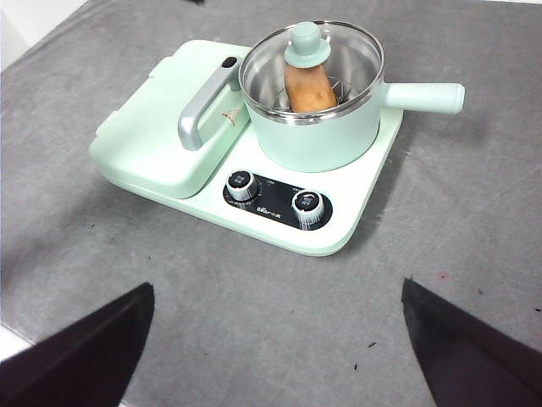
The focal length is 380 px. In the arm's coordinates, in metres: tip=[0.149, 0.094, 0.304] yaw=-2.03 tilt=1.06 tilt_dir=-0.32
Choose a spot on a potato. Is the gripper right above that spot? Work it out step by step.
Potato: pixel (309, 89)
Going straight down, the gripper lands: below the picture
Gap right in the picture: about 0.001 m
Gap up in the picture: about 0.295 m
Picture right, in the arm's axes = (cos(yaw), sin(yaw)) = (cos(-2.03), sin(-2.03)) = (-0.443, -0.896)
Picture up, in the arm's axes = (-sin(yaw), cos(yaw)) = (0.896, -0.443)
Move = gap right * picture right + gap up * picture up = 0.001 * (-0.443, -0.896) + 0.295 * (0.896, -0.443) = (0.264, -0.132) m
New position = tip + move = (0.149, 0.094) + (0.264, -0.132) = (0.413, -0.038) m
Length of the move = sqrt(0.264^2 + (-0.132)^2) = 0.295 m
Lined up (within 0.02 m)? 0.295 >= 0.02, so no
